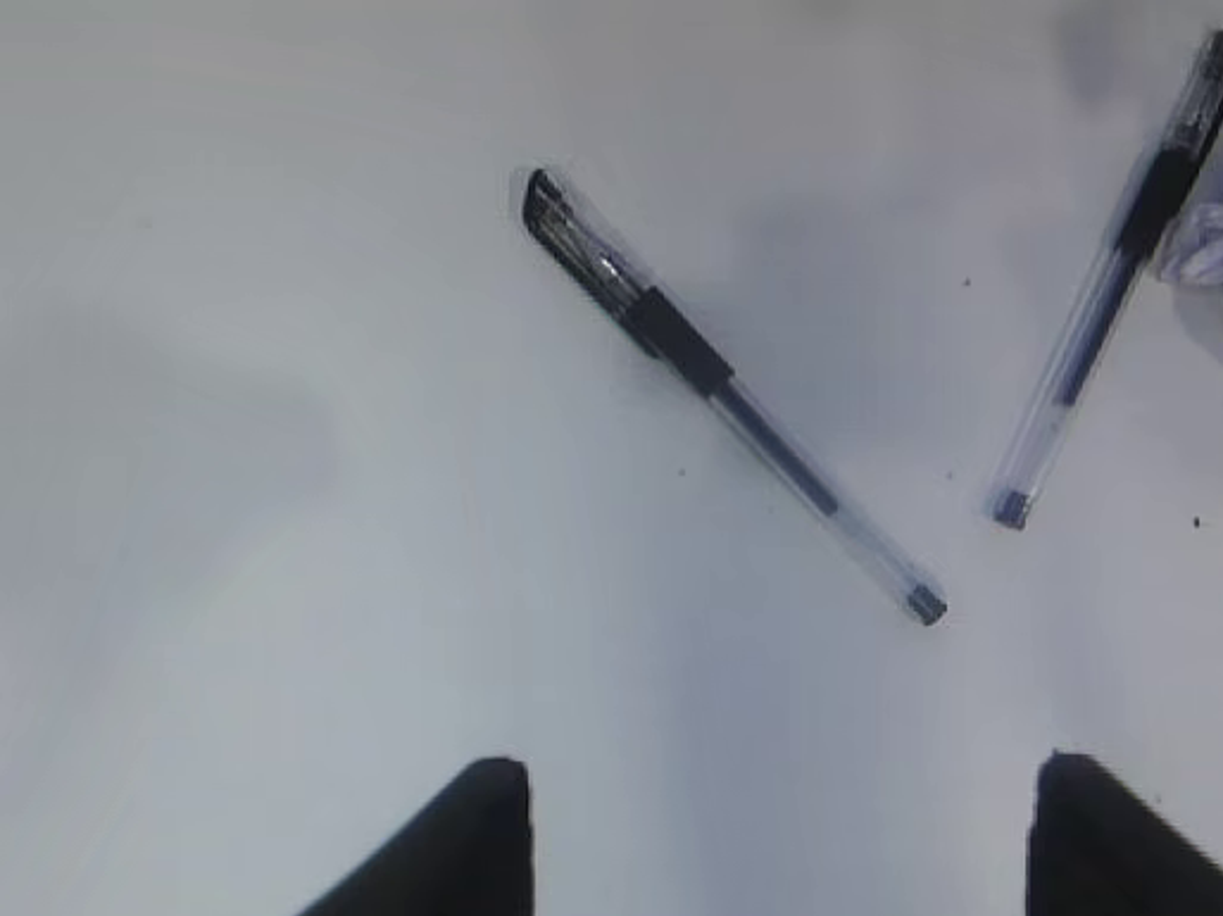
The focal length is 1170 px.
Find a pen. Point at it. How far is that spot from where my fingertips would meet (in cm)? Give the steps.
Where the fingertips would meet: pixel (784, 839), depth ≈ 12.0 cm
Pen: pixel (557, 215), depth ≈ 29.1 cm
Forward = object depth - fingertip depth = 29.1 - 12.0 = 17.1 cm
Right of the fingertips ≈ -5.3 cm
Down from the fingertips ≈ -11.0 cm
Distance = sqrt(forward^2 + right^2 + down^2) = sqrt(17.1^2 + (-5.3)^2 + (-11.0)^2) = 21.0 cm
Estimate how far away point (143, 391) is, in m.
0.276
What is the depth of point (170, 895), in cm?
27.6
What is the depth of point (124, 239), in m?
0.276
